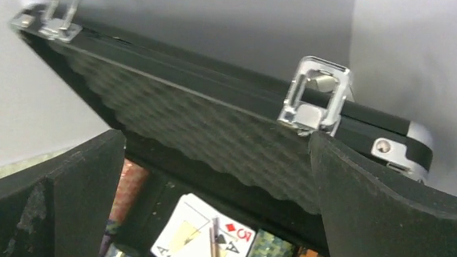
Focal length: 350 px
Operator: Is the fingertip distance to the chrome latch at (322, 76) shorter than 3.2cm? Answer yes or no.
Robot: No
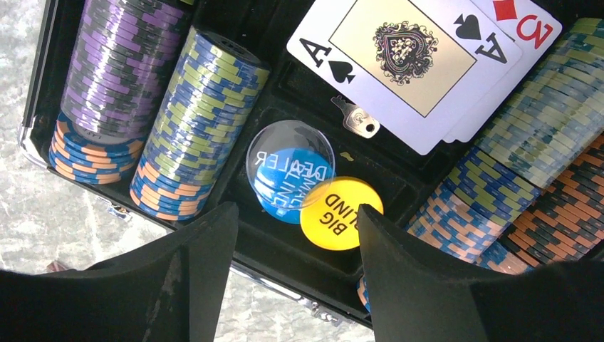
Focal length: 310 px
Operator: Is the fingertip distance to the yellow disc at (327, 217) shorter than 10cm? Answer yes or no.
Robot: Yes
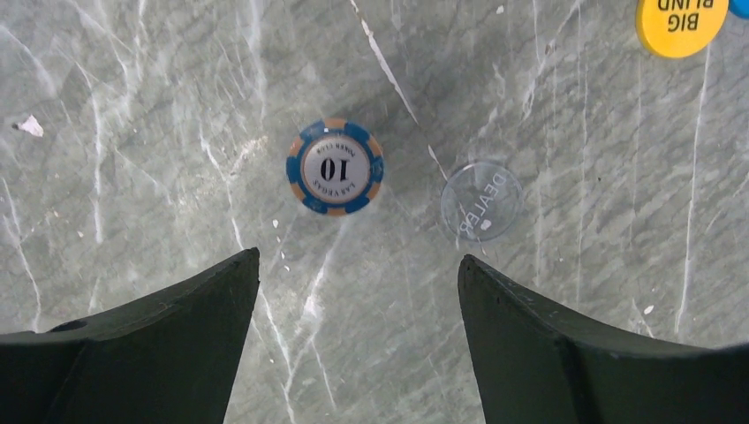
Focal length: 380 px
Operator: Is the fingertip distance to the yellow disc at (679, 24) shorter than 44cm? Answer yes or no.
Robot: Yes
